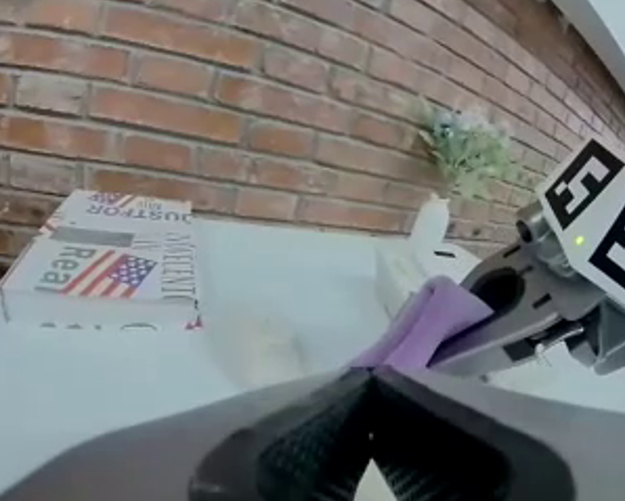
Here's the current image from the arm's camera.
From the viewpoint of this photo, the spot at pixel column 445, row 124 is 55 cm away.
From the viewpoint of this photo, the spot at pixel column 78, row 124 is 41 cm away.
From the viewpoint of this photo, the spot at pixel column 202, row 93 is 45 cm away.
From the viewpoint of this photo, the spot at pixel column 210, row 193 is 52 cm away.
